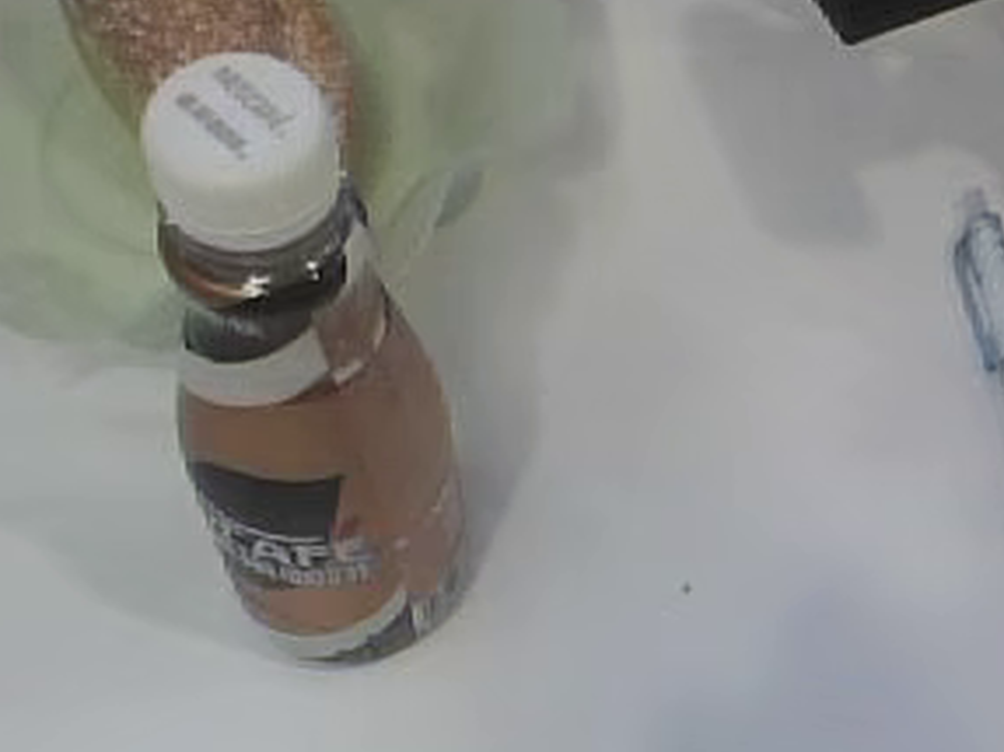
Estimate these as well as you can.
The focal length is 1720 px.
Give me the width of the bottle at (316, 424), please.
0.046 meters
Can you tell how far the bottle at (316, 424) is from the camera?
0.339 meters
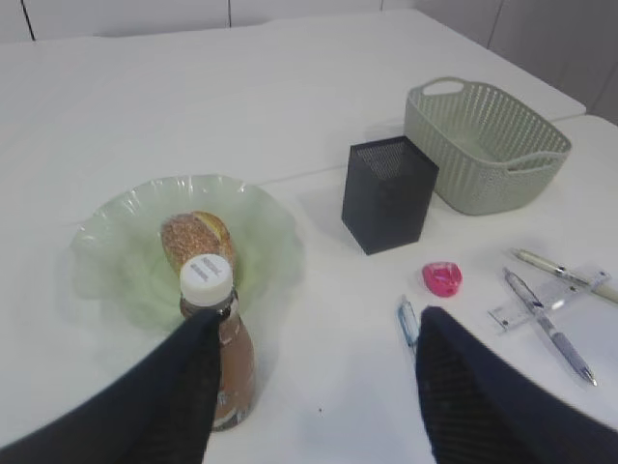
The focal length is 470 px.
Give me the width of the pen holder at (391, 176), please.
0.096 meters
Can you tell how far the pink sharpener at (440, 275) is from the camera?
0.505 meters
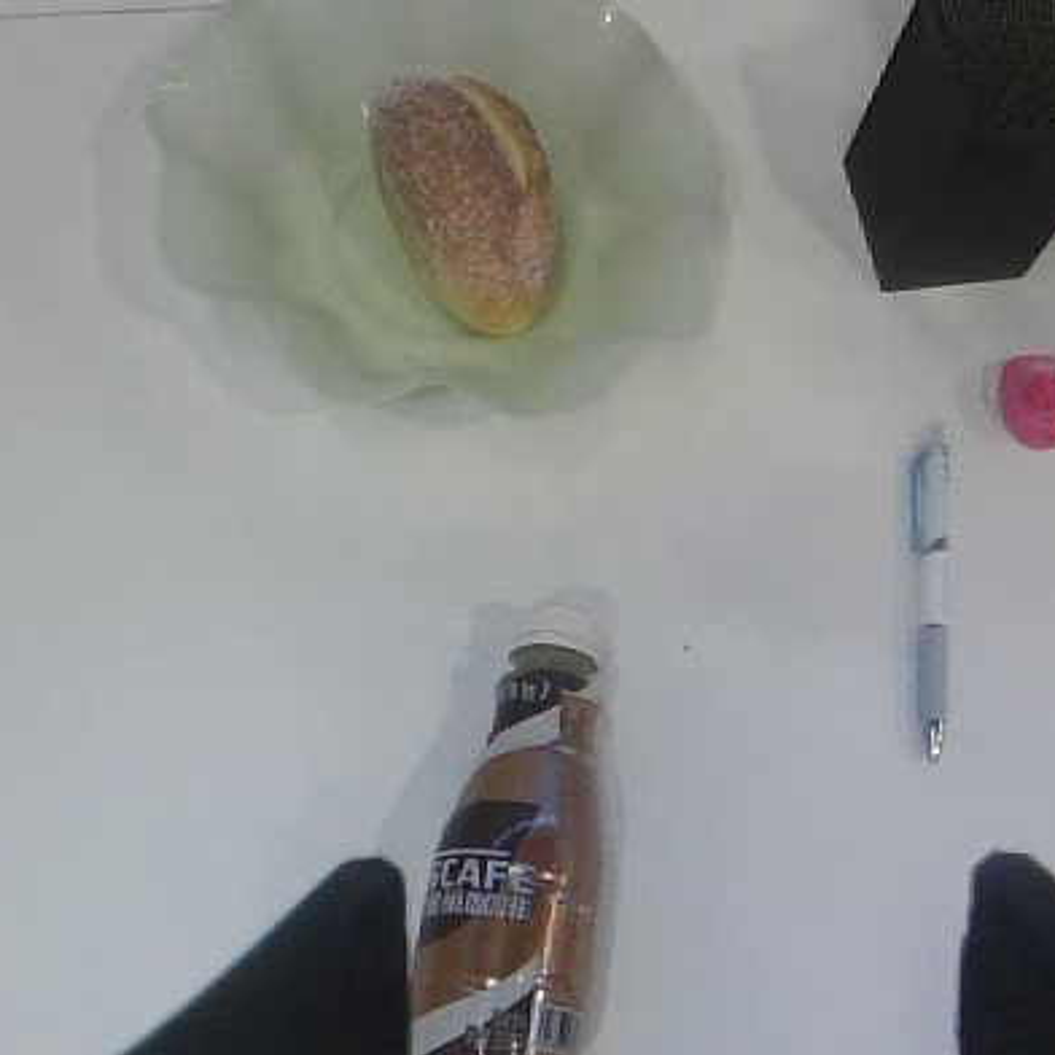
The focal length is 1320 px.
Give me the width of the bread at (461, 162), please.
0.063 meters
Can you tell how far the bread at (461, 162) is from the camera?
0.500 meters
